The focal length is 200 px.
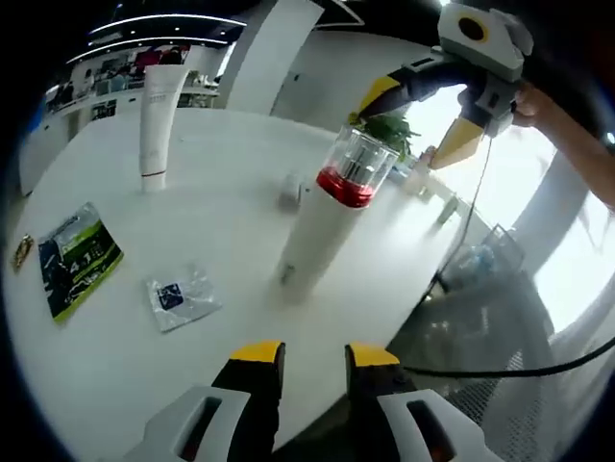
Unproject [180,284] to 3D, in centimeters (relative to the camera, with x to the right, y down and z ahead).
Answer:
(-12.8, 3.2, 15.9)

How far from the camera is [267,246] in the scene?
0.245m

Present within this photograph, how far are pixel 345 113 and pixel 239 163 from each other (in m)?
2.527

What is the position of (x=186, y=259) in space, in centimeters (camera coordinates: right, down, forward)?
(-13.5, 0.9, 18.1)

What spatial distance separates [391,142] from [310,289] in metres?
0.959

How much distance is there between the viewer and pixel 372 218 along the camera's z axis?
0.440 metres

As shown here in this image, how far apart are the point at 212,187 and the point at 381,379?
32.7 centimetres

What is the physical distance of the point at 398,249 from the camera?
38.8cm

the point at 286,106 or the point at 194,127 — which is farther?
the point at 286,106

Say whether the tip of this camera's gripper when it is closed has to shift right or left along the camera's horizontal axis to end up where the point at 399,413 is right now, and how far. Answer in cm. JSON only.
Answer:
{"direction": "right", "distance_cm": 2.8}

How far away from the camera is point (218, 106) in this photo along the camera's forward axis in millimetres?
1907

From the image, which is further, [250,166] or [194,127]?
[194,127]

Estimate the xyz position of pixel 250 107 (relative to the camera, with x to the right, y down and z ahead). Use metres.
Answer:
(-0.859, -1.852, 2.050)

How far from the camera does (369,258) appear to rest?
319 mm

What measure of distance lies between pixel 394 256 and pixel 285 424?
323 millimetres

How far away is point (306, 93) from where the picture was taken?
2413 mm

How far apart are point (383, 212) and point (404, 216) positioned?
107 millimetres

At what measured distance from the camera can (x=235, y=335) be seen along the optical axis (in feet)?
0.504

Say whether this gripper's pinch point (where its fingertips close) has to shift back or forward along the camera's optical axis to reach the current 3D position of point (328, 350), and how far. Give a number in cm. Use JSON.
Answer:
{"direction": "forward", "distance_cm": 5.5}

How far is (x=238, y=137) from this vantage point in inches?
19.89

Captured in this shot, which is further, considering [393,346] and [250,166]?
[250,166]

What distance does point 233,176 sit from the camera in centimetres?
32.9

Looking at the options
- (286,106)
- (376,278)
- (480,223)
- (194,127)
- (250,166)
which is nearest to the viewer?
(376,278)

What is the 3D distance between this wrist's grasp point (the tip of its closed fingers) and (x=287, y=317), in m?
0.071

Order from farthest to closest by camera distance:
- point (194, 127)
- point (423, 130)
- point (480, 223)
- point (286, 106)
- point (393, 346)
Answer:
point (286, 106), point (423, 130), point (480, 223), point (194, 127), point (393, 346)

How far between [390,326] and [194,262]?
0.240 metres

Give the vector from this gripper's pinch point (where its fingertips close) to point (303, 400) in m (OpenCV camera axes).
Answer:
(-0.009, 0.073, 0.010)
